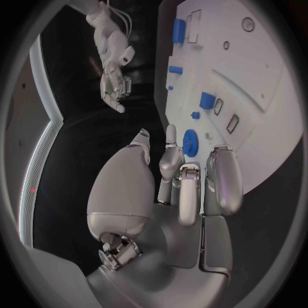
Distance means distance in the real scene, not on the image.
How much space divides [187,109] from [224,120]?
5.50 inches

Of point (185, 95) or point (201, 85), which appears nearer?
point (201, 85)

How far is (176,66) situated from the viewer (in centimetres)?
22.3

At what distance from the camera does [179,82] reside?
22.5cm

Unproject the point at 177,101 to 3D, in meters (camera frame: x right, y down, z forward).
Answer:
(0.076, -0.145, 0.278)

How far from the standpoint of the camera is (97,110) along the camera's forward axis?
33.36 inches

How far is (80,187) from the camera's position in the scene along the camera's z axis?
1.697ft

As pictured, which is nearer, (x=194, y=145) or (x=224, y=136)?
(x=224, y=136)

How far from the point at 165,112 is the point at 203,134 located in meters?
0.302

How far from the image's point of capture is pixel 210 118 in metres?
0.137

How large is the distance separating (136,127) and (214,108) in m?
0.738

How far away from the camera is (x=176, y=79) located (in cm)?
24.3

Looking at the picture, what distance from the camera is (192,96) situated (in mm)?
196

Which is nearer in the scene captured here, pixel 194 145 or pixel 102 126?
pixel 194 145

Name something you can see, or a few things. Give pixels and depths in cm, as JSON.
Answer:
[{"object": "disc", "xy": [190, 140], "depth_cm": 20.8}]

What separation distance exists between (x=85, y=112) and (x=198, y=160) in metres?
1.207

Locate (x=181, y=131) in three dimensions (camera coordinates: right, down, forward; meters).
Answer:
(0.089, -0.063, 0.290)

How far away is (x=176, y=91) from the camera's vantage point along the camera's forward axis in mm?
264
